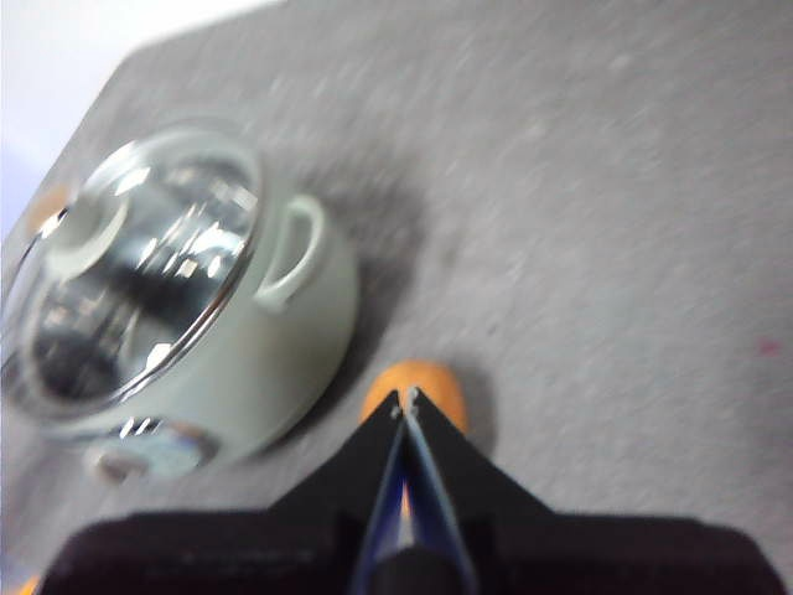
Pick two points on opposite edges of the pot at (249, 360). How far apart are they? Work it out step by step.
Actual span ≈ 20.3 cm
Edge pixels: (81, 443), (278, 179)
Span in pixels = sqrt((278 - 81)^2 + (443 - 179)^2) = 329 px
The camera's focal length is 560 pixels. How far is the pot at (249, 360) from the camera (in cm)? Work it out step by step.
Depth = focal length * actual span / span in pixels = 560 * 20.3 / 329 = 34.6 cm
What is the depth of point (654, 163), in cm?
39.2
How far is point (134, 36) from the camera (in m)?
0.957
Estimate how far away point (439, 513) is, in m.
0.086
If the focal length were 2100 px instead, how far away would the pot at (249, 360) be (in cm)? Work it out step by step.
Depth = focal length * actual span / span in pixels = 2100 * 20.3 / 329 = 129.6 cm
